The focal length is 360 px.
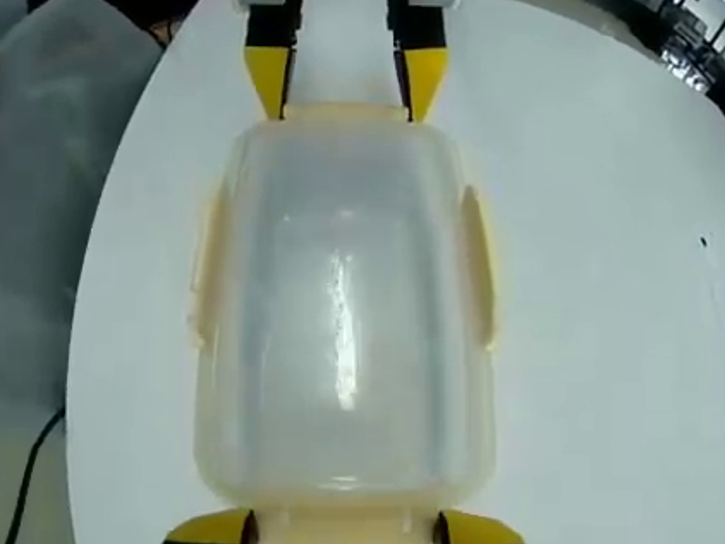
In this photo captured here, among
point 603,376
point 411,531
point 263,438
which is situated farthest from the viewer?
point 603,376

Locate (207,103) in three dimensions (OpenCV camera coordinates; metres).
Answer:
(-0.134, -0.158, 0.280)

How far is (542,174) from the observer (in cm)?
26.6

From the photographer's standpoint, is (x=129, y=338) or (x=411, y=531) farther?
(x=129, y=338)

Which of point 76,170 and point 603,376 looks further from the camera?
point 76,170

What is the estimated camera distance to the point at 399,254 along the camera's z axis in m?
0.20

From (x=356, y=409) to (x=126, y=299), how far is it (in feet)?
0.55

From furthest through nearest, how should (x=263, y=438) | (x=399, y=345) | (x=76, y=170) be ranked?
(x=76, y=170), (x=399, y=345), (x=263, y=438)

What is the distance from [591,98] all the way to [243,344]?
0.46 m

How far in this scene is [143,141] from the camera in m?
0.26

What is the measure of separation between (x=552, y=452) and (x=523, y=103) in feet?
1.01

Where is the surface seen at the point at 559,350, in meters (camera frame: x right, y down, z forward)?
(0.128, 0.046, 0.205)

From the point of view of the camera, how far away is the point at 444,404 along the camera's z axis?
169 millimetres

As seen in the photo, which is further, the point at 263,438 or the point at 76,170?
the point at 76,170

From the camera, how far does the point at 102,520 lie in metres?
0.14

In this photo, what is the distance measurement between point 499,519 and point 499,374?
87mm

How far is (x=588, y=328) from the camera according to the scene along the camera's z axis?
0.21 meters

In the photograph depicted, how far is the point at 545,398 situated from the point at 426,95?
18.5cm

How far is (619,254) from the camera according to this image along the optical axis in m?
0.24

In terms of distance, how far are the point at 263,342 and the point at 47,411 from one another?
17.8cm

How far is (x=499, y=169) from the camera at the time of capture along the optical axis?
0.861 feet

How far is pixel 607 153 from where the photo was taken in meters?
0.29

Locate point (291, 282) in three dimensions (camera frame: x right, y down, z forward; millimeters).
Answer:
(-37, 5, 187)
